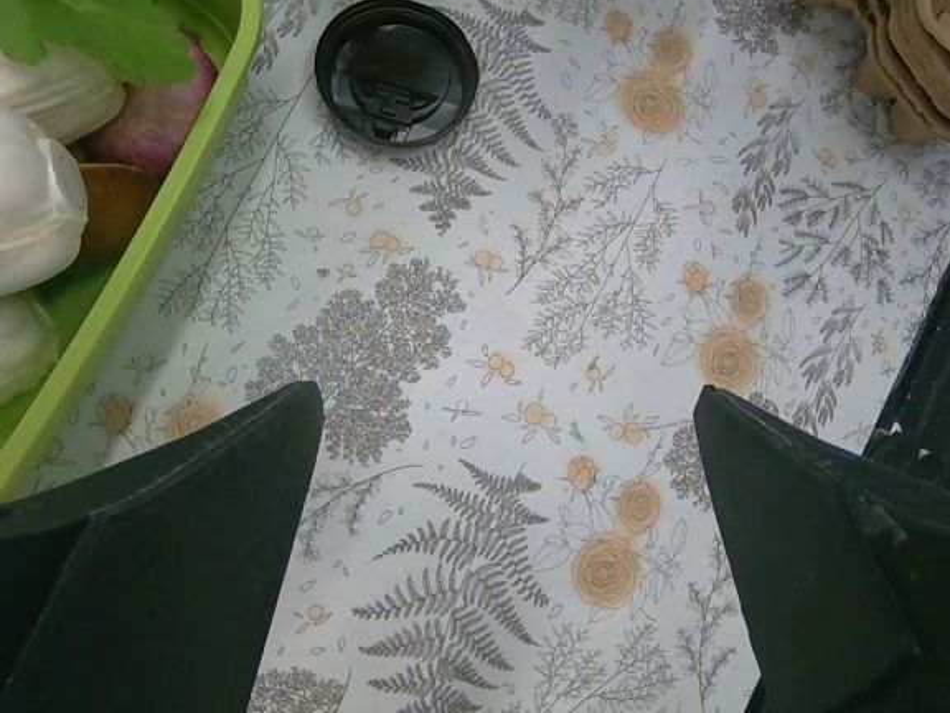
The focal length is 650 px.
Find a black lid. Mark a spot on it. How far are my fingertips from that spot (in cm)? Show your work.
Where the fingertips would meet: pixel (508, 401), depth ≈ 14.9 cm
Black lid: pixel (398, 70), depth ≈ 38.1 cm
Forward = object depth - fingertip depth = 38.1 - 14.9 = 23.2 cm
Right of the fingertips ≈ -6.7 cm
Down from the fingertips ≈ -16.7 cm
Total distance = √(forward² + right² + down²) = √(23.2² + (-6.7)² + (-16.7)²) = 29.4 cm
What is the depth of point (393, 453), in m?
0.355
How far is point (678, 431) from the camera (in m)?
0.389
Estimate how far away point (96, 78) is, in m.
0.262
